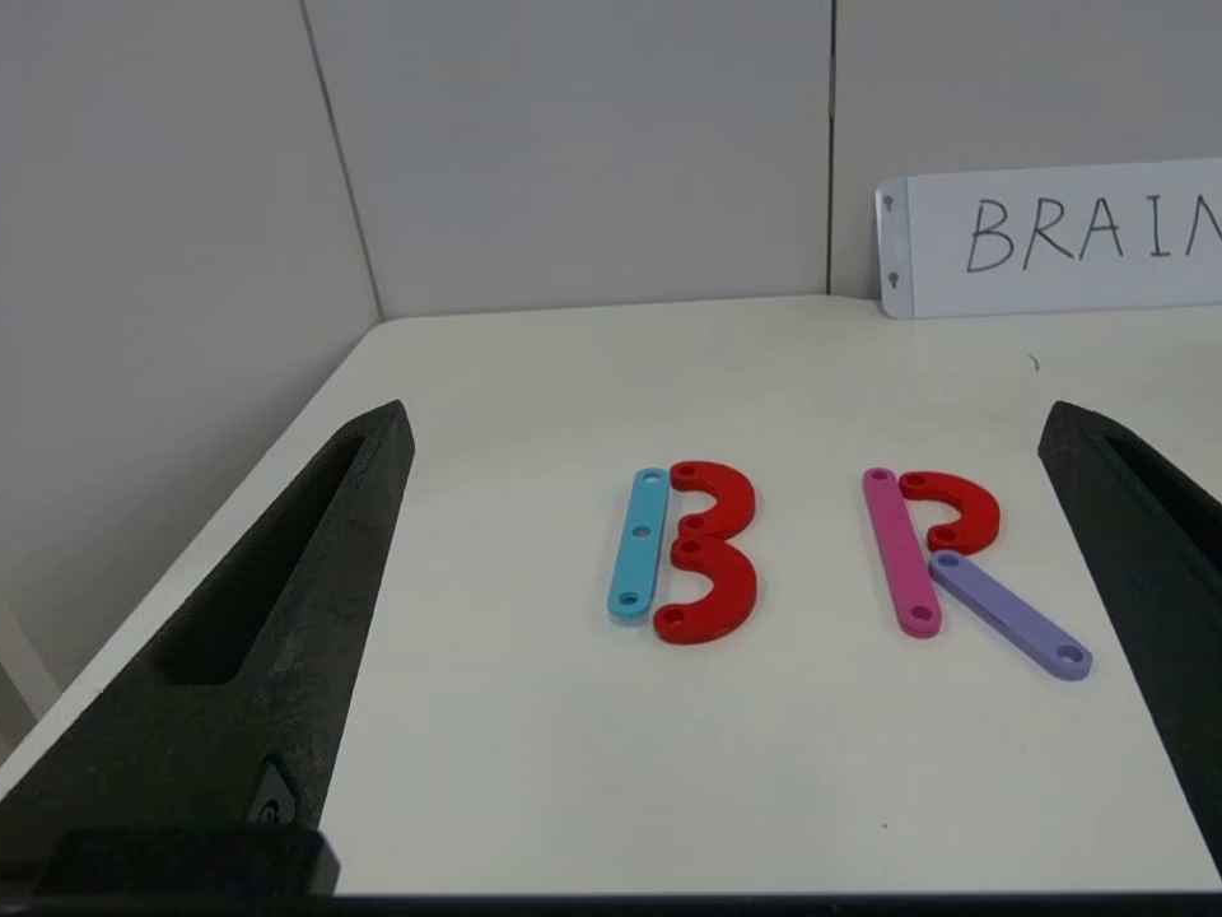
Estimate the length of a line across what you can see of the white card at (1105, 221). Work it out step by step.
Real size ≈ 11.1 cm
Edge pixels: (1103, 166), (1110, 307)
Size in pixels = √((1110 − 1103)² + (307 − 166)²) = 141 px
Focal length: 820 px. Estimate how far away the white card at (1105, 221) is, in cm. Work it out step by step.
Depth = focal length × real size ÷ size in pixels = 820 × 11.1 ÷ 141 = 64.6 cm
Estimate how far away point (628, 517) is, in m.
0.42
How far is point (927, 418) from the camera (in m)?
0.51
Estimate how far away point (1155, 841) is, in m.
0.27
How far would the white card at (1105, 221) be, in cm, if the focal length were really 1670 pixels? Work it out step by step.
Depth = focal length × real size ÷ size in pixels = 1670 × 11.1 ÷ 141 = 131.5 cm
